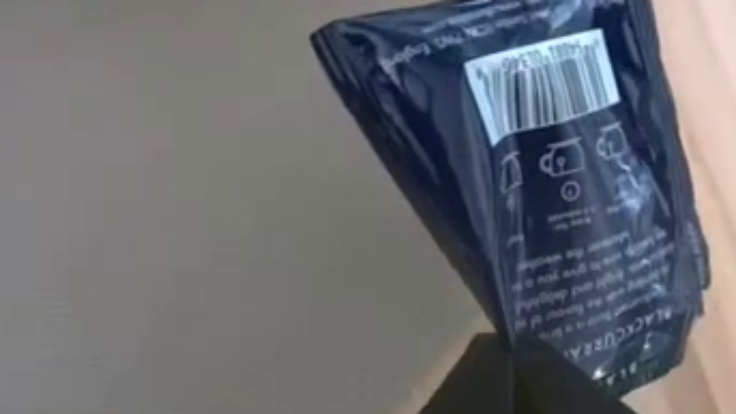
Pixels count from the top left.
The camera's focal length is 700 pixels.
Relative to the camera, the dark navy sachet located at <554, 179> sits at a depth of 10.9 centimeters.
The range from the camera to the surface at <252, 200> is 16.4 centimeters.
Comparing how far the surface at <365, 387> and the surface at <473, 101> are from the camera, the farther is the surface at <365, 387>.
